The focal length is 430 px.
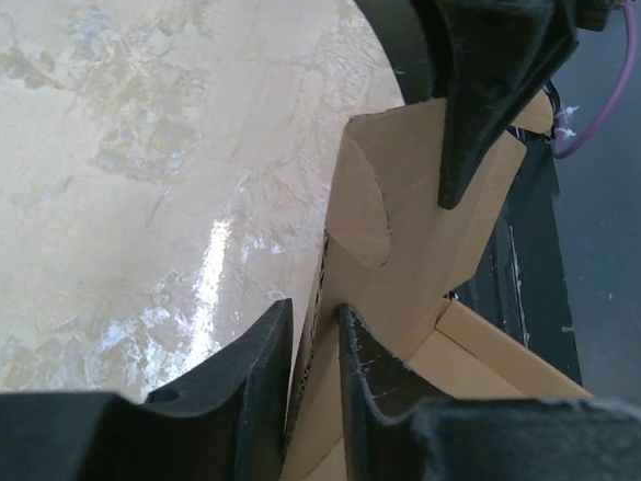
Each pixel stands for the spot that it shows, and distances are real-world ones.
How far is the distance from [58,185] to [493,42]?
387 millimetres

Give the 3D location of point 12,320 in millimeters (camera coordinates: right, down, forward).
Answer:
(-232, 60, 329)

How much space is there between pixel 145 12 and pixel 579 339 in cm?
55.4

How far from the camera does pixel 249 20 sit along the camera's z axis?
0.489 m

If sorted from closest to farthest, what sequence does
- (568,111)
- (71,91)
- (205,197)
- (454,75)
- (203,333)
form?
(454,75)
(203,333)
(205,197)
(71,91)
(568,111)

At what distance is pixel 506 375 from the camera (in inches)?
11.96

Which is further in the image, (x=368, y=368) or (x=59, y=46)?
(x=59, y=46)

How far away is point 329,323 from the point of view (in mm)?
118

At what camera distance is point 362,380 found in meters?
0.081

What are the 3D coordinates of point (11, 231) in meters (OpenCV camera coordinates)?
(-0.252, -0.007, 0.356)

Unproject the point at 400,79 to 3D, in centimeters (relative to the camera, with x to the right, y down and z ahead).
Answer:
(2.5, -5.1, 13.4)

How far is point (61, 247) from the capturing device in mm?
356

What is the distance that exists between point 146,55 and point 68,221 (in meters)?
0.198

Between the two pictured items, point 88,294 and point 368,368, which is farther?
point 88,294

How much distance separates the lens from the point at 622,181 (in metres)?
0.459

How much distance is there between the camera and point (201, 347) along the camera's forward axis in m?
0.339

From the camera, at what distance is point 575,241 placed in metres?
0.417

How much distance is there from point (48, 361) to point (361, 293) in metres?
0.284

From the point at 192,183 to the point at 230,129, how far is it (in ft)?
0.231

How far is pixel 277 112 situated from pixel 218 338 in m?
0.235

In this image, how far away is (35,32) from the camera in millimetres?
440

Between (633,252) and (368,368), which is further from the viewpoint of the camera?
(633,252)

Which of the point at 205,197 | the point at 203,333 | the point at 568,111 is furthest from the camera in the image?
the point at 568,111
